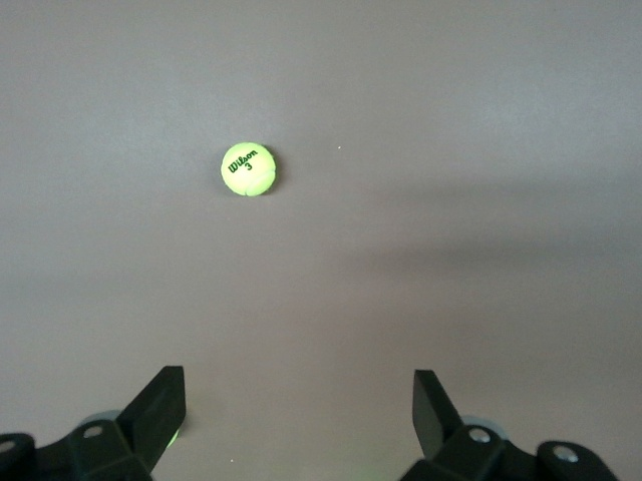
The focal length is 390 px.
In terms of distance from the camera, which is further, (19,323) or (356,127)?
(19,323)

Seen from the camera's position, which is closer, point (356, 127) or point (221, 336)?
point (356, 127)

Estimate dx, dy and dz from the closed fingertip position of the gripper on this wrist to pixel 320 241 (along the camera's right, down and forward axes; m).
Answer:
(0.005, -0.068, 0.394)

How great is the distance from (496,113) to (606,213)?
219 mm

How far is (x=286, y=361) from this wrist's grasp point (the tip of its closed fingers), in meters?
0.45

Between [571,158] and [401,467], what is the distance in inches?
21.44

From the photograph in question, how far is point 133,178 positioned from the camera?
539mm

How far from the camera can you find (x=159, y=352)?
0.59m

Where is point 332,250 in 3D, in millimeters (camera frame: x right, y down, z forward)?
(12, 7, 561)

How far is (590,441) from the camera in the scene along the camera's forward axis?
630 mm

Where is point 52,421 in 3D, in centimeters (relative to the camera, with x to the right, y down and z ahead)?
(-43.8, 28.5, 62.2)

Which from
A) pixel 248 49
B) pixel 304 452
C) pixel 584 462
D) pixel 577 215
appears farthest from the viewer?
pixel 304 452

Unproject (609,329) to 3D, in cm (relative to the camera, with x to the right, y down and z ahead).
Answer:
(43.6, 12.9, 58.8)

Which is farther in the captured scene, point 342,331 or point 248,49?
point 342,331

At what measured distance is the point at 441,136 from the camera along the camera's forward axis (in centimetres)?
52.7

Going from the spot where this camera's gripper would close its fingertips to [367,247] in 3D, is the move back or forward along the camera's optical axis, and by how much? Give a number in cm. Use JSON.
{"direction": "forward", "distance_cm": 39.6}

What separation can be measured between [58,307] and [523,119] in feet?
2.37

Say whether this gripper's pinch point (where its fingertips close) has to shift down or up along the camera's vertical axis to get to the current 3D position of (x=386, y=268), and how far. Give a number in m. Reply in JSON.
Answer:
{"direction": "up", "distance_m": 0.028}

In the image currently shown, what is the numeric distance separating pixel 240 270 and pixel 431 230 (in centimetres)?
28.2

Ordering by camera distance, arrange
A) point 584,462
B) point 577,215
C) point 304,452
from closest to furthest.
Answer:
point 584,462
point 577,215
point 304,452

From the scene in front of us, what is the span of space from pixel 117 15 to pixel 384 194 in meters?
0.42

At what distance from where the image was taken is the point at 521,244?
22.04 inches

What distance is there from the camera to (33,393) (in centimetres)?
61.1

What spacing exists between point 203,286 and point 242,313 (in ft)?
0.23

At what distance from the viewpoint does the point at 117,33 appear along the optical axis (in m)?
0.50

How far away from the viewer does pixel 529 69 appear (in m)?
0.51

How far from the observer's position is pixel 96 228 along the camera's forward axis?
554mm
